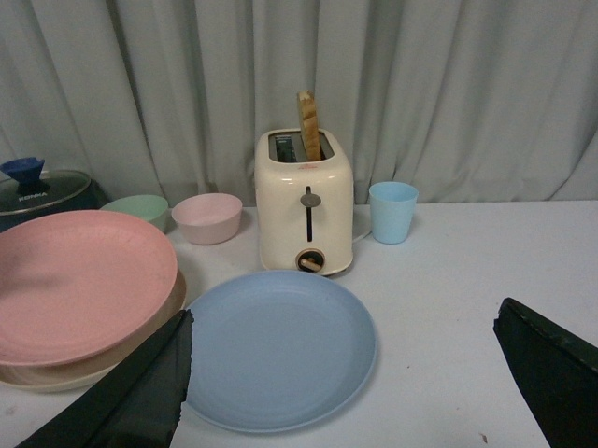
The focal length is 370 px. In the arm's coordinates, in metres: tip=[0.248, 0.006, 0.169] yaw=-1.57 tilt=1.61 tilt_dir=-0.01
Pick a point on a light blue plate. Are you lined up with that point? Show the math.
Light blue plate: at (283, 352)
Going straight down, the gripper lands: below the picture
Offset right in the picture: about -0.032 m
Offset up in the picture: about 0.222 m
Picture right, in the arm's axes = (cos(yaw), sin(yaw)) = (cos(-1.57), sin(-1.57)) = (0.001, -1.000)
Picture up, in the arm's axes = (-sin(yaw), cos(yaw)) = (1.000, 0.001)
Move = offset right * picture right + offset up * picture up = -0.032 * (0.001, -1.000) + 0.222 * (1.000, 0.001) = (0.222, 0.032) m
Target = tip + move = (0.248, 0.006) + (0.222, 0.032) = (0.470, 0.038) m
Distance to move = sqrt(0.222^2 + 0.032^2) = 0.224 m
Lined up (within 0.02 m)? 0.224 >= 0.02, so no
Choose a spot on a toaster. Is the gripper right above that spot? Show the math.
Toaster: at (304, 196)
Going straight down, the gripper lands: below the picture
Offset right in the picture: about -0.005 m
Offset up in the picture: about 0.334 m
Picture right, in the arm's axes = (cos(yaw), sin(yaw)) = (cos(-1.57), sin(-1.57)) = (0.001, -1.000)
Picture up, in the arm's axes = (-sin(yaw), cos(yaw)) = (1.000, 0.001)
Move = offset right * picture right + offset up * picture up = -0.005 * (0.001, -1.000) + 0.334 * (1.000, 0.001) = (0.334, 0.005) m
Target = tip + move = (0.248, 0.006) + (0.334, 0.005) = (0.582, 0.011) m
Distance to move = sqrt(0.334^2 + 0.005^2) = 0.334 m
Lined up (within 0.02 m)? 0.334 >= 0.02, so no
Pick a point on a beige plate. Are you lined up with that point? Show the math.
Beige plate: at (63, 377)
Going straight down, the gripper lands: below the picture
Offset right in the picture: about -0.259 m
Offset up in the picture: about 0.188 m
Picture right, in the arm's axes = (cos(yaw), sin(yaw)) = (cos(-1.57), sin(-1.57)) = (0.001, -1.000)
Picture up, in the arm's axes = (-sin(yaw), cos(yaw)) = (1.000, 0.001)
Move = offset right * picture right + offset up * picture up = -0.259 * (0.001, -1.000) + 0.188 * (1.000, 0.001) = (0.188, 0.259) m
Target = tip + move = (0.248, 0.006) + (0.188, 0.259) = (0.436, 0.265) m
Distance to move = sqrt(0.188^2 + 0.259^2) = 0.320 m
Lined up (within 0.02 m)? 0.320 >= 0.02, so no
